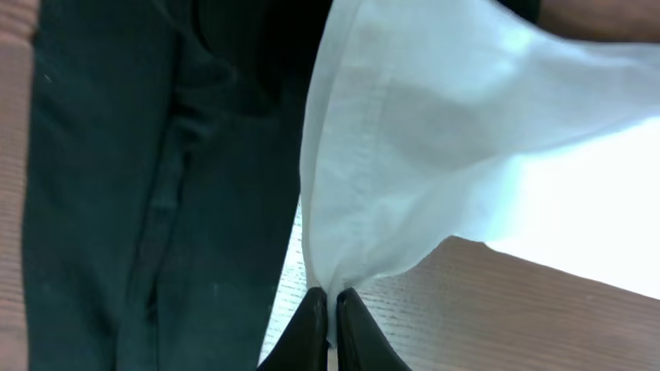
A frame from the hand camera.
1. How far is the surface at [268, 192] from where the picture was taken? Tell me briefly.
Its depth is about 20.0 centimeters.
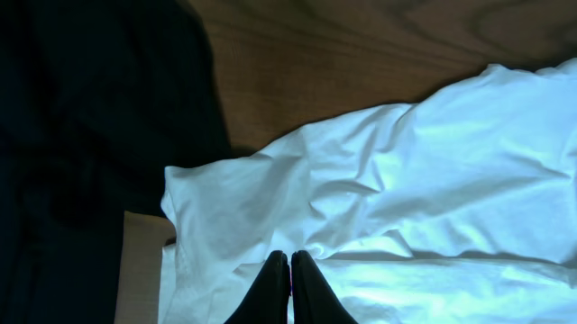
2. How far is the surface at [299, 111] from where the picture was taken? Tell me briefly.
Its depth is about 30.9 centimeters.
